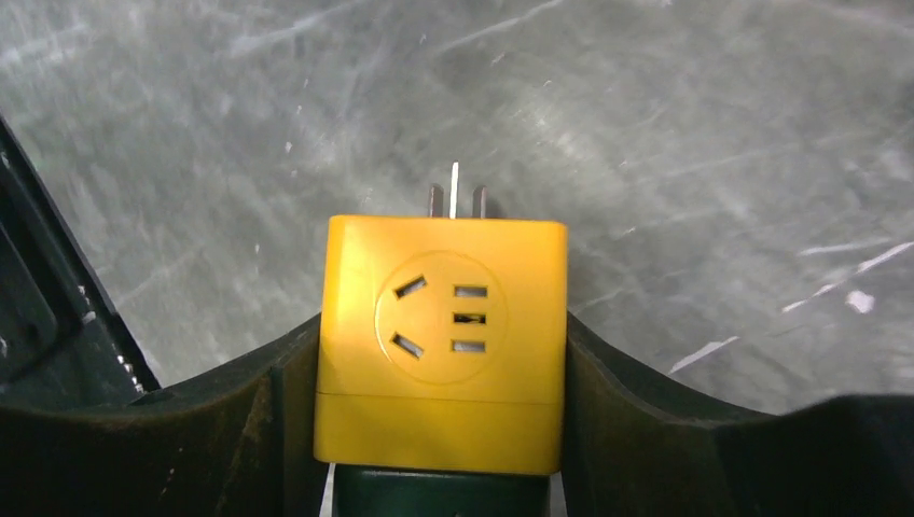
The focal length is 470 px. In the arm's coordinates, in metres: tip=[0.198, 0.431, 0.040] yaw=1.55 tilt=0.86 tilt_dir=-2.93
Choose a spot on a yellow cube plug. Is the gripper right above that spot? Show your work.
Yellow cube plug: pixel (442, 363)
Where the gripper would land: (447, 315)
Offset right in the image ~ 0.012 m
Offset up in the image ~ -0.004 m
Image right, in the arm's axes = (cos(yaw), sin(yaw)) = (cos(1.55), sin(1.55)) = (0.021, 1.000)
Image up, in the arm's axes = (-sin(yaw), cos(yaw)) = (-1.000, 0.021)
Move = offset right * image right + offset up * image up = 0.012 * (0.021, 1.000) + (-0.004) * (-1.000, 0.021) = (0.004, 0.012) m
Target = tip + move = (0.198, 0.431) + (0.004, 0.012) = (0.202, 0.443) m
Length of the move = sqrt(0.004**2 + 0.012**2) = 0.013 m
Lined up (within 0.02 m)? 0.013 < 0.02, so yes
